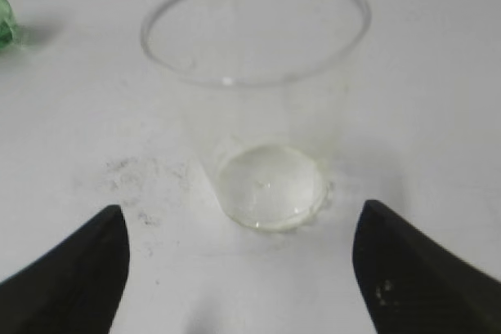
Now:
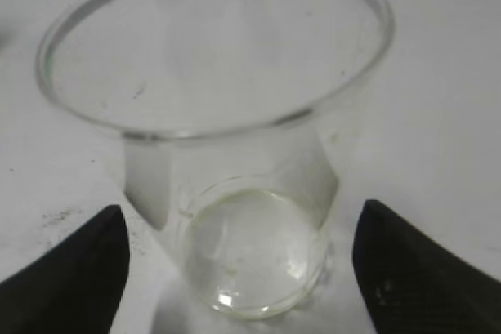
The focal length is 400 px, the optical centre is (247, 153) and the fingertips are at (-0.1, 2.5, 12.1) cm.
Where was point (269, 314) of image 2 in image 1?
[285, 228]
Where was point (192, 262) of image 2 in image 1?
[226, 193]
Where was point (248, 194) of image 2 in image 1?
[268, 147]
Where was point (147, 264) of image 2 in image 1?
[191, 196]
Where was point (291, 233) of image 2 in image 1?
[300, 172]
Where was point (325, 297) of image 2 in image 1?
[327, 218]
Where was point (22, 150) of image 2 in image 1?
[83, 115]
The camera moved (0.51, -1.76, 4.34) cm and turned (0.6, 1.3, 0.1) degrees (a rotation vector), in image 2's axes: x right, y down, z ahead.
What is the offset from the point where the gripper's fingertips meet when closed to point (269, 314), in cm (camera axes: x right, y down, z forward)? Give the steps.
In image 1: (285, 228)
Lens distortion: small
With the camera's turn undone = (285, 228) rotated by (-0.6, -1.3, -0.1) degrees = (276, 232)
Shift in y = 232 − 314 = -82 px
Pixels from centre = 232 − 153 = 79 px
Depth = (focal length × move down − pixels from centre × move ahead) / shift = (400 × (-1.76) − 79 × 4.34) / (-82) = (-704 − 342.86) / (-82) = -1046.86 / (-82) = 12.8 cm
Right of the camera = (x − centre x) × depth / focal length = (269 − 247) × 12.8 / 400 = 0.7 cm
Down from the camera = (y − centre y) × depth / focal length = (314 − 153) × 12.8 / 400 = 5.2 cm
Offset = (right, down, depth) − fingertips = (0.7, 5.2, 12.8) − (-0.1, 2.5, 12.1) = (0.8, 2.7, 0.7) cm
Is that point where the fingertips would close? no
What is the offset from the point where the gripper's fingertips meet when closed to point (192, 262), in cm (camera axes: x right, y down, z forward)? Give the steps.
In image 1: (226, 193)
Lens distortion: small
With the camera's turn undone = (226, 193) rotated by (-0.6, -1.3, -0.1) degrees = (217, 197)
Shift in y = 197 − 262 = -65 px
Pixels from centre = 197 − 153 = 44 px
Depth = (focal length × move down − pixels from centre × move ahead) / shift = (400 × (-1.76) − 44 × 4.34) / (-65) = (-704 − 190.96) / (-65) = -894.96 / (-65) = 13.8 cm
Right of the camera = (x − centre x) × depth / focal length = (192 − 247) × 13.8 / 400 = -1.9 cm
Down from the camera = (y − centre y) × depth / focal length = (262 − 153) × 13.8 / 400 = 3.8 cm
Offset = (right, down, depth) − fingertips = (-1.9, 3.8, 13.8) − (-0.1, 2.5, 12.1) = (-1.8, 1.3, 1.7) cm
Is that point where the fingertips would close? no
